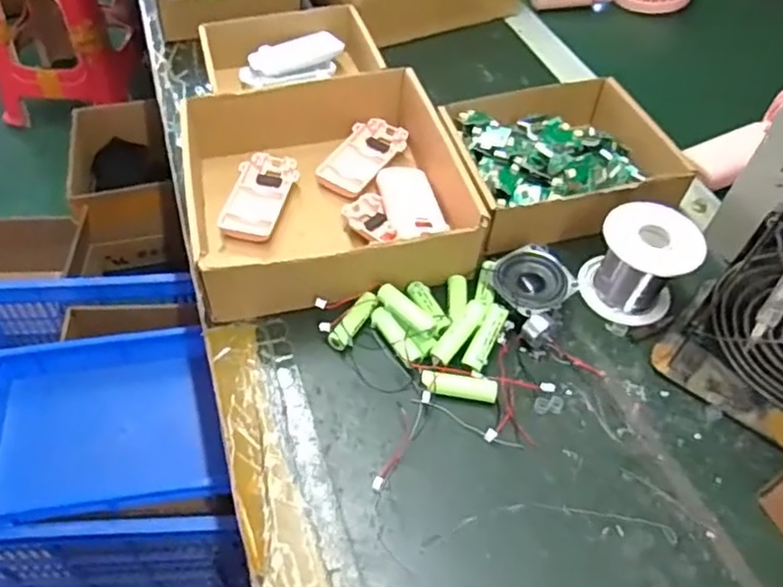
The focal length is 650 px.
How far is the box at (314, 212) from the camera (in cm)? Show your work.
Edge pixels: (185, 217), (470, 174)
Real size ≈ 24.0 cm
Apparent size = √((470 - 185)² + (217 - 174)²) = 288 px
Depth = focal length × real size / apparent size = 650 × 24.0 / 288 = 54.2 cm
